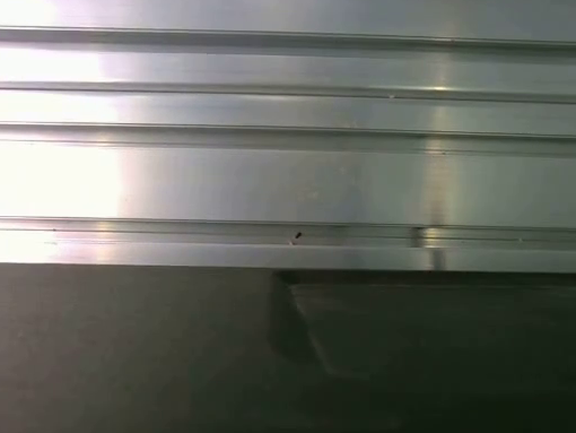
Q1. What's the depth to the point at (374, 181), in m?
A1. 0.221 metres

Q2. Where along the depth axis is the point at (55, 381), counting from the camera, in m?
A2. 0.157 metres

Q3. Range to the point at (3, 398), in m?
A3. 0.150 metres

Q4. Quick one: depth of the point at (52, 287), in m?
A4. 0.196 metres

